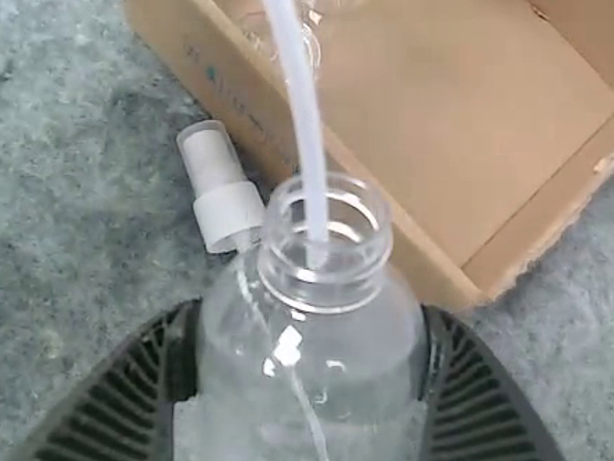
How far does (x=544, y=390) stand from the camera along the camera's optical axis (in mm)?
236

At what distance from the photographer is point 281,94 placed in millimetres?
183

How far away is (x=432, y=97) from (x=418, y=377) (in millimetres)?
164

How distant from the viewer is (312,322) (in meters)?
0.115

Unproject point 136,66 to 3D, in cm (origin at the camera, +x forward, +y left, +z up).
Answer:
(23.9, 6.5, 6.2)

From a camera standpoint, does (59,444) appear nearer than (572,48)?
Yes

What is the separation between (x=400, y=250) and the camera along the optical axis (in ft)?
0.613

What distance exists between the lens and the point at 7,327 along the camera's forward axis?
0.661 ft

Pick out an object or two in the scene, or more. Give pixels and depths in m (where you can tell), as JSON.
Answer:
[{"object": "clear bottle", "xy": [307, 349]}, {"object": "box floor", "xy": [474, 97], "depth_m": 0.266}]

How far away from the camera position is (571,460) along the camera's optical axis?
9.04 inches

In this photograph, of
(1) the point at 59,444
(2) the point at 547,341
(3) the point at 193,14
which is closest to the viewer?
(1) the point at 59,444

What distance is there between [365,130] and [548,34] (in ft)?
0.340

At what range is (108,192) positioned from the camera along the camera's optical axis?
0.726 feet

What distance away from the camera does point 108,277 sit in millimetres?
212

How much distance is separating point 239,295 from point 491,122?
179mm

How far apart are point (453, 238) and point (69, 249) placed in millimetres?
139

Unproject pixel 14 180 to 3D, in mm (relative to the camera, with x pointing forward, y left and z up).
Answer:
(216, 100, 17)

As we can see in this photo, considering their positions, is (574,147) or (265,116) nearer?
(265,116)
